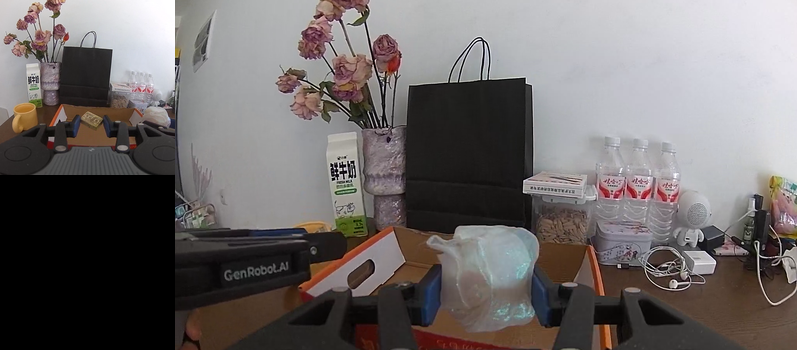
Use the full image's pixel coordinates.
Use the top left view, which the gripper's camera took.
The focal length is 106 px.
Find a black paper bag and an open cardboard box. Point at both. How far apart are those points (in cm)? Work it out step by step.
Black paper bag: pixel (85, 76), depth: about 52.3 cm
Open cardboard box: pixel (134, 117), depth: about 42.5 cm
Offset across the image: about 28.8 cm
Depth offset = 52.3 - 42.5 = 9.8 cm
Straight-line distance = sqrt(offset across the image^2 + depth offset^2) = sqrt(28.8^2 + 9.8^2) = 30.4 cm
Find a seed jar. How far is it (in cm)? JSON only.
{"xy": [119, 99], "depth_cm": 54.8}
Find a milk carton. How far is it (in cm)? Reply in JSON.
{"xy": [34, 85], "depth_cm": 47.5}
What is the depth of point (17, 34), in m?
0.538
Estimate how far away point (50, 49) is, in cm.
57.5
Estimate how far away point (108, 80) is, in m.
0.518
